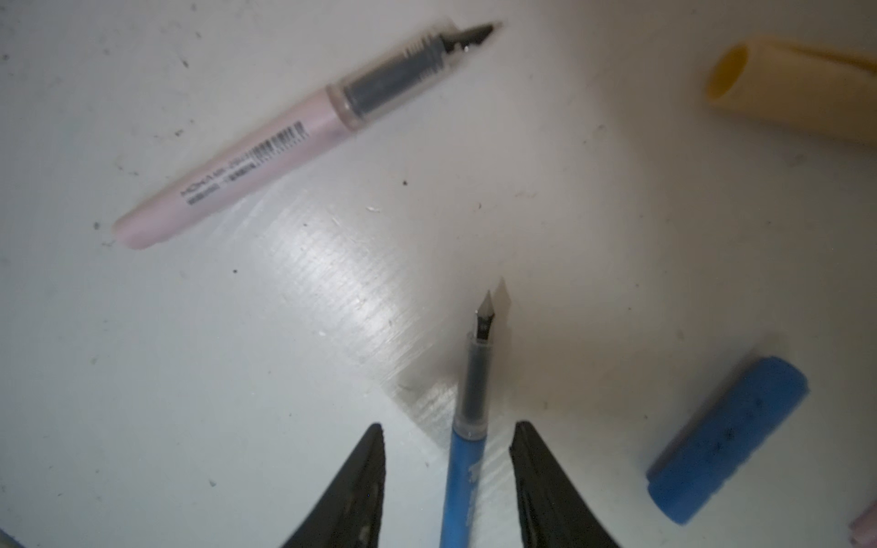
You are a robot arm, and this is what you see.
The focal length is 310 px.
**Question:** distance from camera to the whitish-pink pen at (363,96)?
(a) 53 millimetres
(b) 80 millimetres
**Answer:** (b)

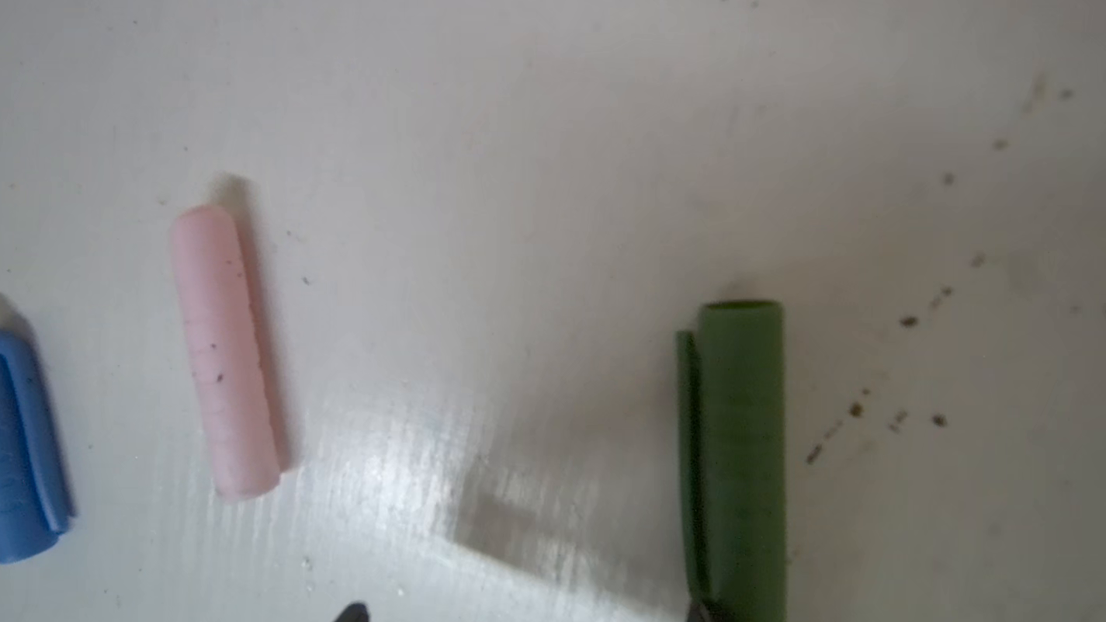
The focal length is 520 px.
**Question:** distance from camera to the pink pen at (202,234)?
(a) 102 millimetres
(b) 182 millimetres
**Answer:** (a)

